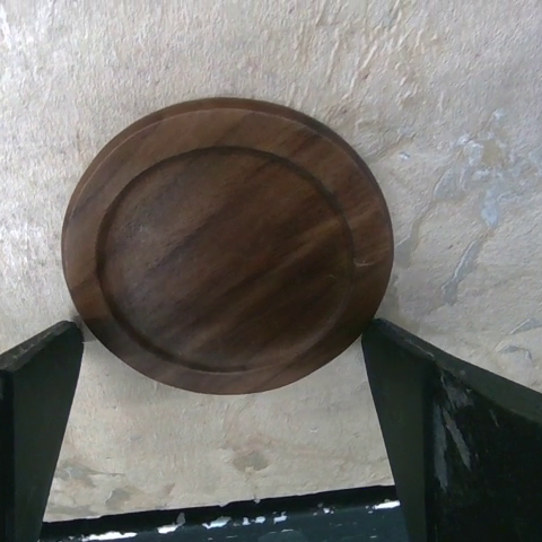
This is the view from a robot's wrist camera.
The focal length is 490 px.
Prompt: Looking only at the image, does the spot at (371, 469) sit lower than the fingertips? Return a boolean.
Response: True.

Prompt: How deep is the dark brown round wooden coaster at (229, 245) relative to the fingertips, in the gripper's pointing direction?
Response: Measured along the approach axis, the fingertips are short of the dark brown round wooden coaster by 0.7 cm.

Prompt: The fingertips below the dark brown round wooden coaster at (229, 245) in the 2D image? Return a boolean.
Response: True.

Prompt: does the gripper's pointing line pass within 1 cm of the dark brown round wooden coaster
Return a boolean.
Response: False

